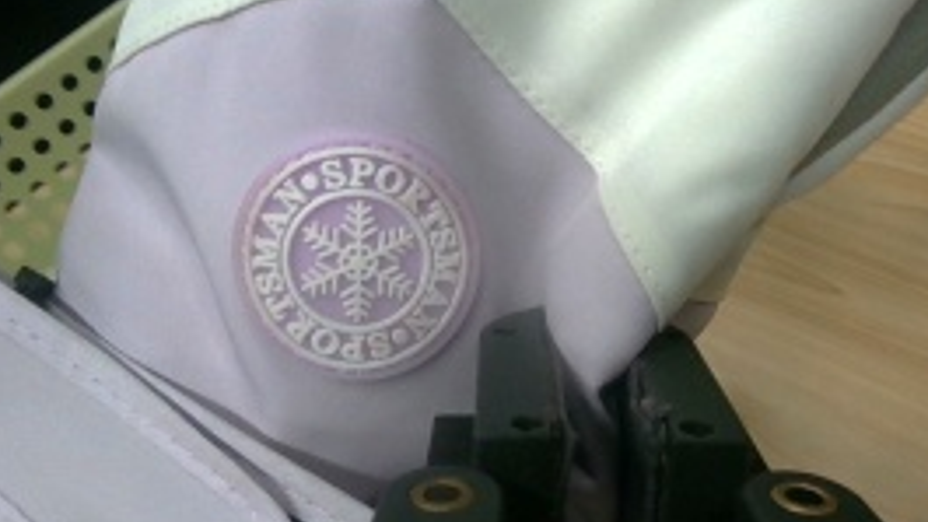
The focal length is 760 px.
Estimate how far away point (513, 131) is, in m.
0.093
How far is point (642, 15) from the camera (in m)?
0.090
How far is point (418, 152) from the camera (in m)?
0.091
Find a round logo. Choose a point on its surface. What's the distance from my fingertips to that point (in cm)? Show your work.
Where the fingertips would meet: pixel (563, 387), depth ≈ 11.2 cm
Round logo: pixel (358, 236), depth ≈ 9.3 cm
Forward = object depth - fingertip depth = 9.3 - 11.2 = -1.9 cm
Right of the fingertips ≈ -2.6 cm
Down from the fingertips ≈ -1.9 cm
Distance = √(forward² + right² + down²) = √((-1.9)² + (-2.6)² + (-1.9)²) = 3.7 cm
